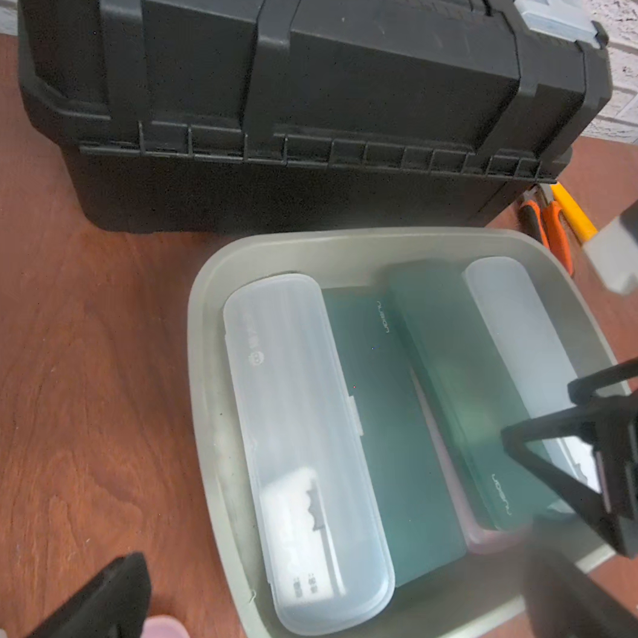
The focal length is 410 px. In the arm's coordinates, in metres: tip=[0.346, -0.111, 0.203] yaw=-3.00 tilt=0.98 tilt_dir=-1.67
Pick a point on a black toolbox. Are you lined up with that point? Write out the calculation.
Black toolbox: pixel (246, 96)
Where the gripper would land if it went straight down: (237, 561)
Offset right in the image ~ -0.037 m (as if seen from straight overhead; perspective puts the point's pixel right of the landing spot)
Offset up in the image ~ 0.219 m
Image right, in the arm's axes = (cos(yaw), sin(yaw)) = (cos(-3.00), sin(-3.00)) = (-0.990, -0.141)
Image up, in the arm's axes = (-sin(yaw), cos(yaw)) = (0.141, -0.990)
Move = offset right * image right + offset up * image up = -0.037 * (-0.990, -0.141) + 0.219 * (0.141, -0.990) = (0.068, -0.212) m
Goal = tip + move = (0.346, -0.111) + (0.068, -0.212) = (0.414, -0.323) m
Distance to move = sqrt(0.068**2 + (-0.212)**2) = 0.223 m
Lined up (within 0.02 m)? 0.223 >= 0.02, so no
